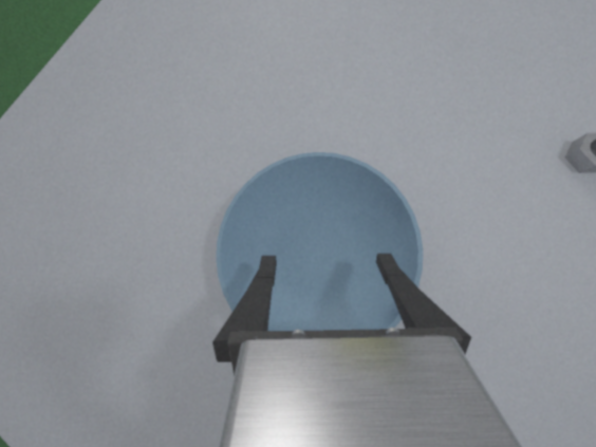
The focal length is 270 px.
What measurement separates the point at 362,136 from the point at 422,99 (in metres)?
0.061

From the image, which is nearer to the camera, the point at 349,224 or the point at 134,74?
the point at 349,224

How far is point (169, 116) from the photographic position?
0.257 metres

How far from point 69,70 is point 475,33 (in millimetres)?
412

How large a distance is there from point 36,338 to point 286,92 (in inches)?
11.77

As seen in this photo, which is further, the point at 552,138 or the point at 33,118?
the point at 33,118

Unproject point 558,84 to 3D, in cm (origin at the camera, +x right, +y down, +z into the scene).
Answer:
(21.4, -11.4, 21.3)

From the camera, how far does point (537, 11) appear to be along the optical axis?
22.9 centimetres

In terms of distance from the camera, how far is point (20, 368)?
0.733 feet

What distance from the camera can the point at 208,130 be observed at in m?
0.248

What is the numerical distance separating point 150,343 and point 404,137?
26.2 centimetres

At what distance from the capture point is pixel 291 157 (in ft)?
0.640

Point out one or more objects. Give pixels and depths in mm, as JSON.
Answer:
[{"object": "bowl", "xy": [319, 242], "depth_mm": 208}]

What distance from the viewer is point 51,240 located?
9.66 inches

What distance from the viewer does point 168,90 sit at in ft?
0.868

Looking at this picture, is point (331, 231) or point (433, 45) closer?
point (331, 231)

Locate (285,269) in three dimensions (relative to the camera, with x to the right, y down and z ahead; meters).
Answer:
(-0.009, 0.035, 0.207)

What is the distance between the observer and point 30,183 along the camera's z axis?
0.860 feet
